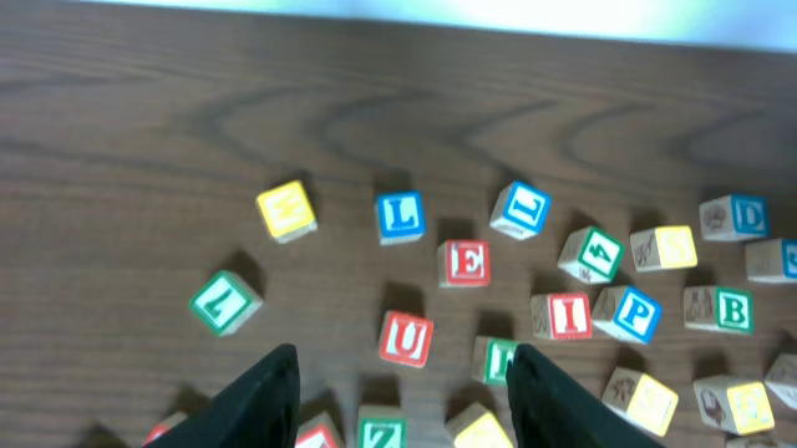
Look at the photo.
[request] What's the left-right separation from the fingertips to the wooden block located at (226, 304)?
Options: 11.0 centimetres to the left | 11.0 centimetres to the right
[reply] 11.0 centimetres to the left
[request] Measure how far the wooden cube located at (731, 397) is from the gripper's fingertips.
Options: 14.9 centimetres | 64.2 centimetres | 30.9 centimetres
[reply] 30.9 centimetres
